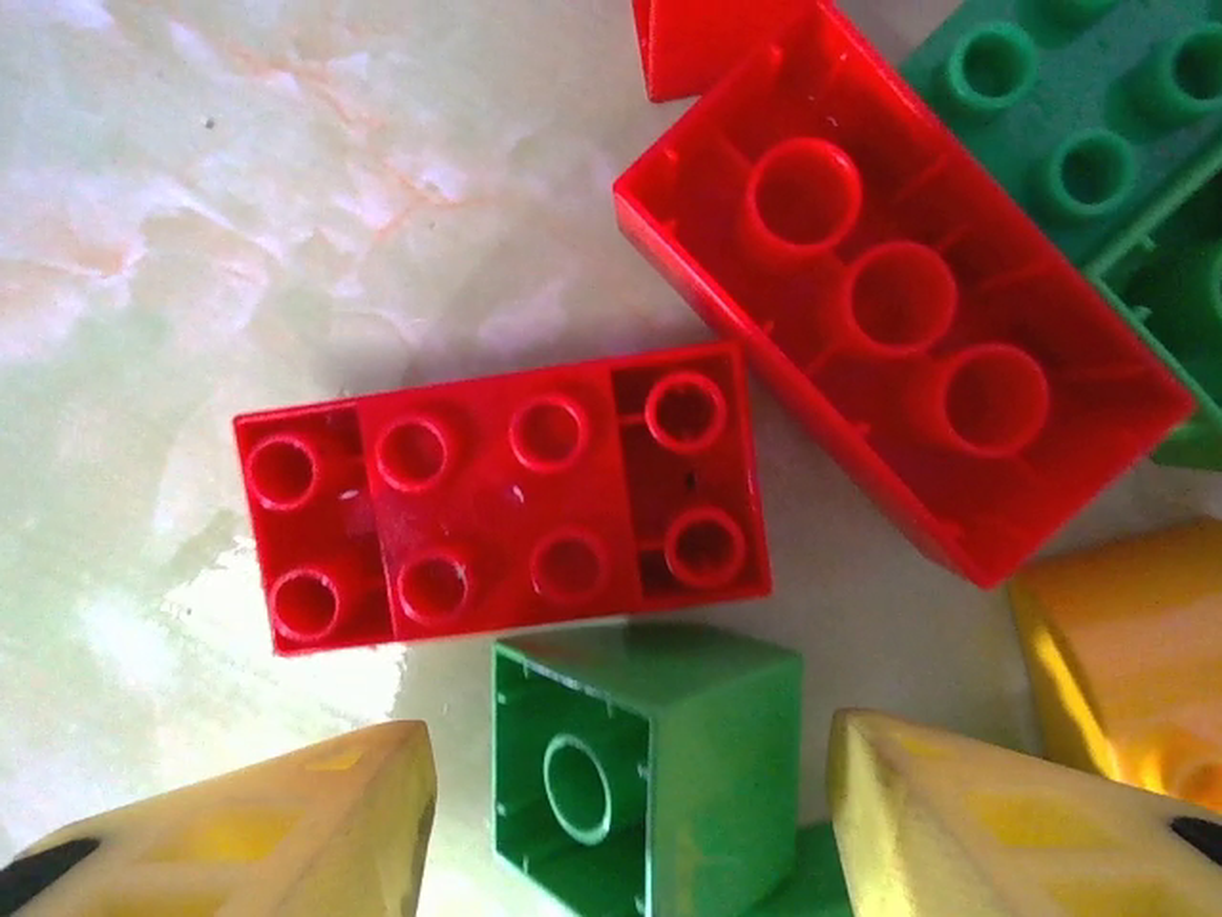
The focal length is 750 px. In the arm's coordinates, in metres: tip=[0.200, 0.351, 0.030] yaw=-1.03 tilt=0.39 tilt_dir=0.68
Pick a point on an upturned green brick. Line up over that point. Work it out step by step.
Upturned green brick: at (650, 698)
Spot straight below the gripper: (630, 751)
Offset right in the image ~ 0.003 m
Offset up in the image ~ 0.009 m
Image right, in the arm's axes = (cos(yaw), sin(yaw)) = (cos(-1.03), sin(-1.03)) = (0.515, -0.857)
Image up, in the arm's axes = (-sin(yaw), cos(yaw)) = (0.857, 0.515)
Move = offset right * image right + offset up * image up = 0.003 * (0.515, -0.857) + 0.009 * (0.857, 0.515) = (0.009, 0.002) m
Goal = tip + move = (0.200, 0.351) + (0.009, 0.002) = (0.209, 0.353) m
Length of the move = sqrt(0.009**2 + 0.002**2) = 0.009 m
Already lined up (within 0.02 m)? 0.009 < 0.02, so yes
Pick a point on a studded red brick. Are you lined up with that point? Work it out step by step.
Studded red brick: at (506, 497)
Spot straight below the gripper: (630, 751)
Offset right in the image ~ -0.014 m
Offset up in the image ~ 0.032 m
Image right, in the arm's axes = (cos(yaw), sin(yaw)) = (cos(-1.03), sin(-1.03)) = (0.515, -0.857)
Image up, in the arm's axes = (-sin(yaw), cos(yaw)) = (0.857, 0.515)
Move = offset right * image right + offset up * image up = -0.014 * (0.515, -0.857) + 0.032 * (0.857, 0.515) = (0.020, 0.028) m
Goal = tip + move = (0.200, 0.351) + (0.020, 0.028) = (0.220, 0.379) m
Length of the move = sqrt(0.020**2 + 0.028**2) = 0.034 m
Lined up (within 0.02 m)? 0.034 >= 0.02, so no
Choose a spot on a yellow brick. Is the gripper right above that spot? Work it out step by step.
Yellow brick: at (1127, 650)
Spot straight below the gripper: (630, 751)
Offset right in the image ~ 0.063 m
Offset up in the image ~ 0.010 m
Image right, in the arm's axes = (cos(yaw), sin(yaw)) = (cos(-1.03), sin(-1.03)) = (0.515, -0.857)
Image up, in the arm's axes = (-sin(yaw), cos(yaw)) = (0.857, 0.515)
Move = offset right * image right + offset up * image up = 0.063 * (0.515, -0.857) + 0.010 * (0.857, 0.515) = (0.041, -0.049) m
Goal = tip + move = (0.200, 0.351) + (0.041, -0.049) = (0.241, 0.302) m
Length of the move = sqrt(0.041**2 + (-0.049)**2) = 0.064 m
Lined up (within 0.02 m)? 0.064 >= 0.02, so no
